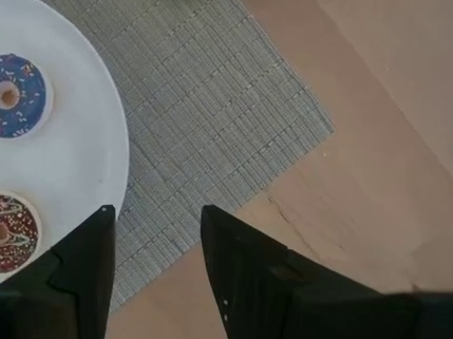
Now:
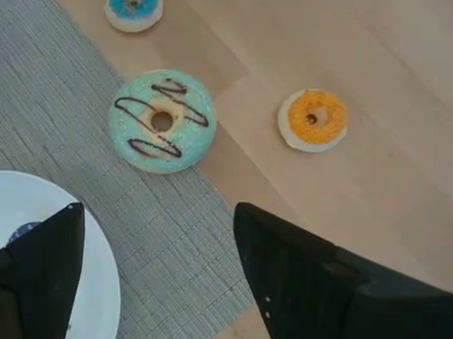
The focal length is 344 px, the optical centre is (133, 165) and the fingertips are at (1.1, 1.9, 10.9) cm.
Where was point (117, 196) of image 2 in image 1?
[118, 29]
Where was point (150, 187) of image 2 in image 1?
[163, 14]
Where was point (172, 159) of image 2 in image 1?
out of view
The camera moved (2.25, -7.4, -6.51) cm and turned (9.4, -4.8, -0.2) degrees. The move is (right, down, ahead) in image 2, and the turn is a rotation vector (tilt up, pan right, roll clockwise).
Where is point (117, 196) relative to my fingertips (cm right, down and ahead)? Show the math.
Same point in image 1: (118, 29)
Lens distortion: small
Corrected for the turn = (118, 29) rotated by (-9.4, 4.8, 0.2) degrees = (147, 91)
Disparity in y = 91 - 196 = -105 px
Pixels from centre = 91 - 165 = -74 px
Depth = (focal length * move down - pixels from centre * move ahead) / disparity = (344 * (-7.4) - (-74) * (-6.51)) / (-105) = (-2545.6 - 481.74) / (-105) = -3027.34 / (-105) = 28.8 cm
Right of the camera = (x - centre x) * depth / focal length = (117 - 133) * 28.8 / 344 = -1.3 cm
Down from the camera = (y - centre y) * depth / focal length = (196 - 165) * 28.8 / 344 = 2.6 cm
From the fingertips = (right, down, depth) - fingertips = (-1.3, 2.6, 28.8) - (1.1, 1.9, 10.9) = (-2.4, 0.7, 17.9) cm
Between the fingers? no
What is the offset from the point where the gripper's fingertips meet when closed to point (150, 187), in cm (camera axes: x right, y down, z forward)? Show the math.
Same point in image 1: (163, 14)
Lens distortion: small
Corrected for the turn = (163, 14) rotated by (-9.4, 4.8, 0.2) degrees = (190, 76)
Disparity in y = 76 - 187 = -111 px
Pixels from centre = 76 - 165 = -89 px
Depth = (focal length * move down - pixels from centre * move ahead) / disparity = (344 * (-7.4) - (-89) * (-6.51)) / (-111) = (-2545.6 - 579.39) / (-111) = -3124.99 / (-111) = 28.2 cm
Right of the camera = (x - centre x) * depth / focal length = (150 - 133) * 28.2 / 344 = 1.4 cm
Down from the camera = (y - centre y) * depth / focal length = (187 - 165) * 28.2 / 344 = 1.8 cm
From the fingertips = (right, down, depth) - fingertips = (1.4, 1.8, 28.2) - (1.1, 1.9, 10.9) = (0.3, -0.1, 17.3) cm
Between the fingers? no
